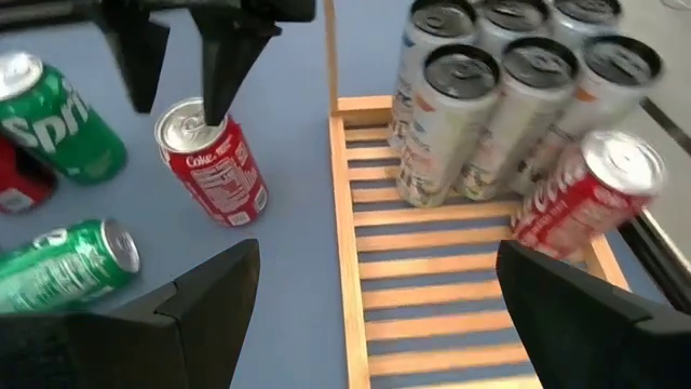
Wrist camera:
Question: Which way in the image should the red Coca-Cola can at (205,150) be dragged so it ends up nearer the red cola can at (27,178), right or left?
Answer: Left

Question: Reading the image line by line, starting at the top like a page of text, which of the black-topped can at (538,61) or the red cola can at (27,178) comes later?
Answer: The red cola can

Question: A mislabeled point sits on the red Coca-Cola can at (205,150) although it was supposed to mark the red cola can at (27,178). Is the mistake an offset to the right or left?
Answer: Right

